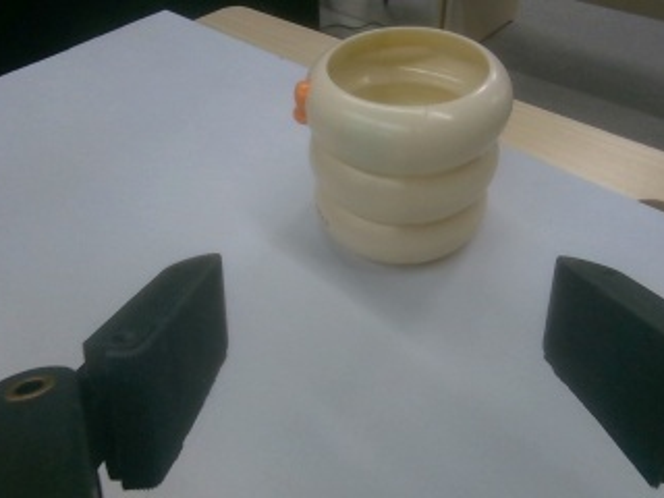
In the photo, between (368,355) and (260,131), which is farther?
(260,131)

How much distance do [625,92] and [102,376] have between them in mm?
1999

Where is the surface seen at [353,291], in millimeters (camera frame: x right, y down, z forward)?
(13, 24, 258)

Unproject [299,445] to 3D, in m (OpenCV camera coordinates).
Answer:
(-0.014, 0.089, 0.205)

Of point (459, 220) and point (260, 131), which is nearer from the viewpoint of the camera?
point (459, 220)

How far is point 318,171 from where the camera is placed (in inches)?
9.49

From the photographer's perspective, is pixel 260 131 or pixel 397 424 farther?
pixel 260 131

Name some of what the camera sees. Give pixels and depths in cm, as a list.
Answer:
- holder [409, 142]: 19.7 cm

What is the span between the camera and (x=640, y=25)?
6.372 feet

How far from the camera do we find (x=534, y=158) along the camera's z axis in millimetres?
327

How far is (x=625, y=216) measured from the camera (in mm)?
286

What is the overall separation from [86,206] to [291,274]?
0.526 ft

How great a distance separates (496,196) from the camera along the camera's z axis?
0.995 ft

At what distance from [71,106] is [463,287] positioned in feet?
1.208

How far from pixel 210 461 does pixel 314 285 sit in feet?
0.345

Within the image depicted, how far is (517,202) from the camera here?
29.8 cm

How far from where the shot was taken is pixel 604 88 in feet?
5.380

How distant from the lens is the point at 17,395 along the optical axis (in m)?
0.062
